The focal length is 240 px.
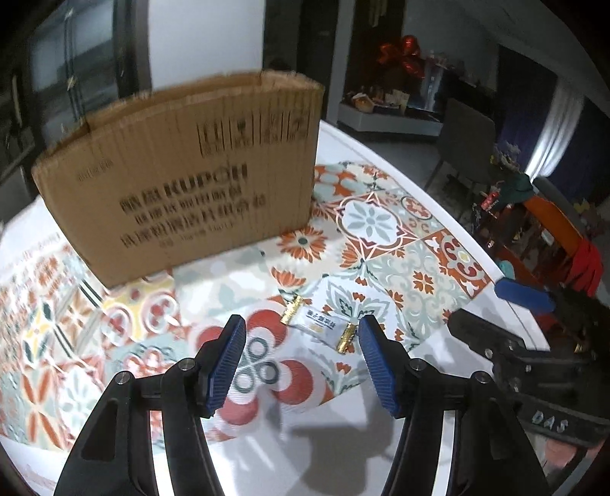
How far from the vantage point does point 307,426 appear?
0.136 m

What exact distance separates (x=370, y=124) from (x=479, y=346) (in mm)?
2365

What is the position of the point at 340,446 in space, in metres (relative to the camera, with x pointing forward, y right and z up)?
(0.127, 0.027, -0.133)

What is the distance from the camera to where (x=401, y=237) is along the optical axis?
26.2 centimetres

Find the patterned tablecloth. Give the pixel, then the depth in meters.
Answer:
[381, 244], 0.252 meters

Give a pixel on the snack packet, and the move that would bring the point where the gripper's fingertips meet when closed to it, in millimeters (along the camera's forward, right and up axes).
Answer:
(318, 324), offset (56, 14, -19)

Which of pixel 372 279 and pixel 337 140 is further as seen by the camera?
pixel 337 140

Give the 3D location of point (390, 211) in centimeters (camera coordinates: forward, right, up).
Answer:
(29.3, 11.9, 6.4)

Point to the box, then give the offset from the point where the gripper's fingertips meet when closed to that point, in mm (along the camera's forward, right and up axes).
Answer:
(183, 190), offset (23, -88, 86)

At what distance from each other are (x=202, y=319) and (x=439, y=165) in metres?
1.657

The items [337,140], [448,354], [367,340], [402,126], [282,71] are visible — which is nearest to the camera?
[367,340]

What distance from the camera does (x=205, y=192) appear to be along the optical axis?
0.165m

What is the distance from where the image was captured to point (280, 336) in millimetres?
180

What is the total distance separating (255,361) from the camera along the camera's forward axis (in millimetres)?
165

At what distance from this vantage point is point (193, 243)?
0.198 meters

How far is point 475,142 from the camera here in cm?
88.4

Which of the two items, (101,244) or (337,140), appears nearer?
(101,244)

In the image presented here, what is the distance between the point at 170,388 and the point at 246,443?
0.106 metres

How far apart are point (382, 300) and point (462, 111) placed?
4.276ft

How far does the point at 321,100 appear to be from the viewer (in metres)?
0.147
